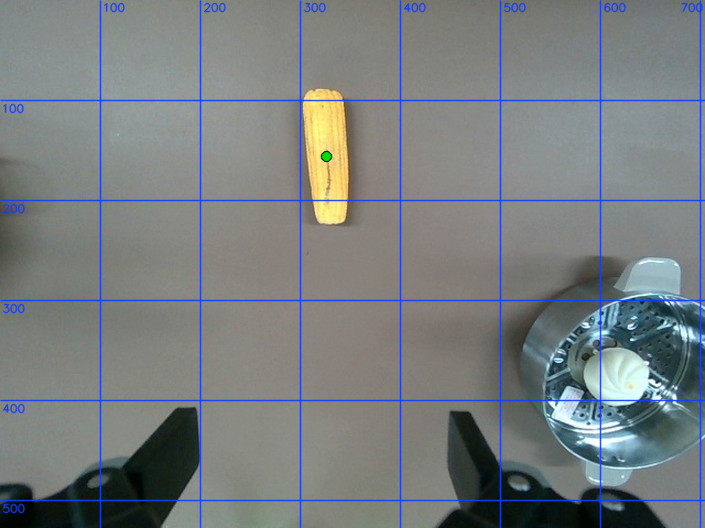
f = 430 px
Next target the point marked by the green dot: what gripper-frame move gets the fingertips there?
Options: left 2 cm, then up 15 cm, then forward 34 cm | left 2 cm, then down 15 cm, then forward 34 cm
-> left 2 cm, then up 15 cm, then forward 34 cm
